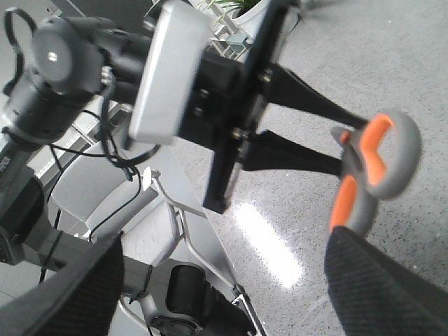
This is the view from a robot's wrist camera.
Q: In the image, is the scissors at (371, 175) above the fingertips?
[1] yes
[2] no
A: 1
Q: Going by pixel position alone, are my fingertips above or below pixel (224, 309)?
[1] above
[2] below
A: 1
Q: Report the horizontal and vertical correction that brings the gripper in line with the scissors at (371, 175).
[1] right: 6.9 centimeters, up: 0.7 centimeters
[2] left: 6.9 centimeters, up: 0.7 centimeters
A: 1
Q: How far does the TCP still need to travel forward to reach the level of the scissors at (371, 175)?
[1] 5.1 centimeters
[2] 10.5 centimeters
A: 1
